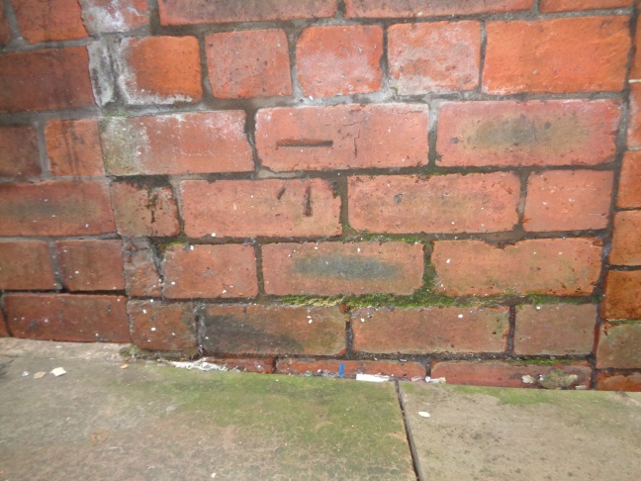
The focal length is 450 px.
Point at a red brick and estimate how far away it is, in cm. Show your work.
Position in the image: (527, 132)
Endpoints: (438, 136), (616, 130)
Span in pixels = √((616 - 438)² + (136 - 130)²) = 178 px
Physical span ≈ 22.8 cm
Depth = focal length · physical span / span in pixels = 450 · 22.8 / 178 = 57.6 cm
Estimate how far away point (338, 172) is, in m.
0.610
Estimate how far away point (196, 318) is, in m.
0.669
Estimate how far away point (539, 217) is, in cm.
60.4
